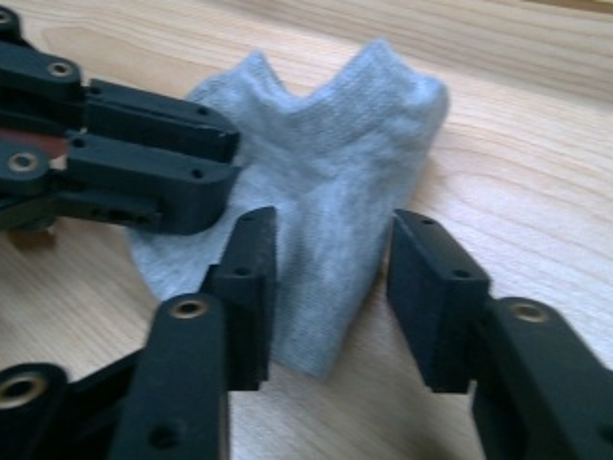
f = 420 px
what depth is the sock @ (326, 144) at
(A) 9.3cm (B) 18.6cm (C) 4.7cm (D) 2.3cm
A
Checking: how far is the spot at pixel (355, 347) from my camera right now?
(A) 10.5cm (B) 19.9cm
A
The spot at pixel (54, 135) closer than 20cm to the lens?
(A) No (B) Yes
B
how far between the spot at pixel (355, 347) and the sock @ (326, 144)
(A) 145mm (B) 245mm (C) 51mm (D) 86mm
C
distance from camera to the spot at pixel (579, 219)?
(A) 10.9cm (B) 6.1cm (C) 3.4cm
A
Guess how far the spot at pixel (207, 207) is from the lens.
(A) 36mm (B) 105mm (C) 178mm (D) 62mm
B
